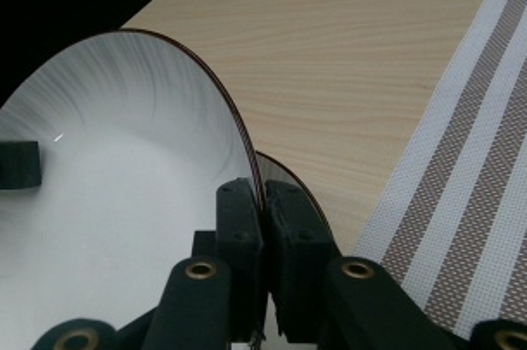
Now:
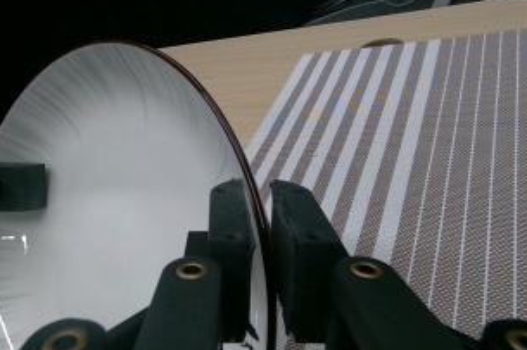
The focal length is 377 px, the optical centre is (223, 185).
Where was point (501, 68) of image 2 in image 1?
out of view
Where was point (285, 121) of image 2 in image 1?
out of view
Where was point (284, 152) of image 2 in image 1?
out of view
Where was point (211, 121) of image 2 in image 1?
moved
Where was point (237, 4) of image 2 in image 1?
out of view
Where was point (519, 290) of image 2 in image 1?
out of view
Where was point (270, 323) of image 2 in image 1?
on the gripper
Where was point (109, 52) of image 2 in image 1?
moved
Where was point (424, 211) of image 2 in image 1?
out of view
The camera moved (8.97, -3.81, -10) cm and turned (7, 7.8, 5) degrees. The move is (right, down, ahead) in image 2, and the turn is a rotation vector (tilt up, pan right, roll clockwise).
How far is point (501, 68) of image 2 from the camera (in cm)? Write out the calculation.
Match in image 1: out of view, so can't triangulate
Estimated depth ≈ 32.1 cm
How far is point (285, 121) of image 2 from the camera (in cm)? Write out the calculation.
Match in image 1: out of view, so can't triangulate
Estimated depth ≈ 37.8 cm
